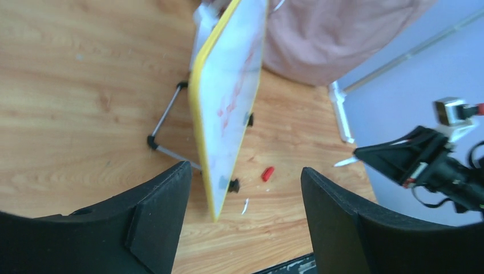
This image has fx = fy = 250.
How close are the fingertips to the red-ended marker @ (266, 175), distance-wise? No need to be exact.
About 14 inches.
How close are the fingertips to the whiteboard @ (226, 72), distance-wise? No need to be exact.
About 5 inches.
